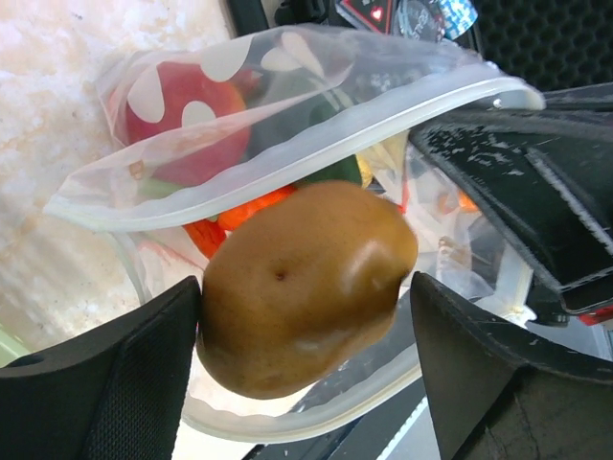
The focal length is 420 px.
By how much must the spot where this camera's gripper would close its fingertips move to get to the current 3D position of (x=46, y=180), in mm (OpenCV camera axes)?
(-174, -52, 124)

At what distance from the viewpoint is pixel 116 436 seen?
0.08 metres

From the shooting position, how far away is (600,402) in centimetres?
5.2

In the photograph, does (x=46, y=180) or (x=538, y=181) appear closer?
(x=538, y=181)

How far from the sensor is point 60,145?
0.913 feet

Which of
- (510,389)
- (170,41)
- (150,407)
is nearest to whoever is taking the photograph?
(510,389)

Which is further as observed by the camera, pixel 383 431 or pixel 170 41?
pixel 383 431

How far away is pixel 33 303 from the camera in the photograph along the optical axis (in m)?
0.27

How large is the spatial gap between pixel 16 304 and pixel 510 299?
0.29 metres

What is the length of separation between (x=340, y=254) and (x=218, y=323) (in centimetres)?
4.5

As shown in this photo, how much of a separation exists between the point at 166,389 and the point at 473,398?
76 millimetres

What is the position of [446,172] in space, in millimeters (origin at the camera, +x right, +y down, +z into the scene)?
(48, -20, 142)

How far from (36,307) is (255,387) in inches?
8.35

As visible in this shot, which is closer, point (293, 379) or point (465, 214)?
point (293, 379)

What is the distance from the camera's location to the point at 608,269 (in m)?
0.14

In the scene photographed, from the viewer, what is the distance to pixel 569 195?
0.438 feet

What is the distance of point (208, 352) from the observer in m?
0.14

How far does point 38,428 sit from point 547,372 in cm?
7.6

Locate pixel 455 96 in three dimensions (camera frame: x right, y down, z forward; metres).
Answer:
(0.044, -0.040, 0.122)

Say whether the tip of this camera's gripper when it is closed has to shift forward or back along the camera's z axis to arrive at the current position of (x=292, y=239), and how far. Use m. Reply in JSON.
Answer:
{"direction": "back", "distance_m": 0.019}

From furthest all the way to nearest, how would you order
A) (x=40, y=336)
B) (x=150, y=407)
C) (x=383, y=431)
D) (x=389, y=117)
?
(x=383, y=431) > (x=40, y=336) > (x=389, y=117) > (x=150, y=407)

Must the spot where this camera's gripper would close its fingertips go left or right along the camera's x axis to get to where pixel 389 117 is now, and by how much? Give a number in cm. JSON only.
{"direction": "right", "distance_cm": 2.4}

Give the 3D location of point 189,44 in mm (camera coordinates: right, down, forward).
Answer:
(-94, -148, 329)

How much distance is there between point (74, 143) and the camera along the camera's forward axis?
0.28m

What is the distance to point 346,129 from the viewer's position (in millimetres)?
123

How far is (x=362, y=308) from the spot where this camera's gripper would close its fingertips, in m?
0.03

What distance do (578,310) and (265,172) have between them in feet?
0.39
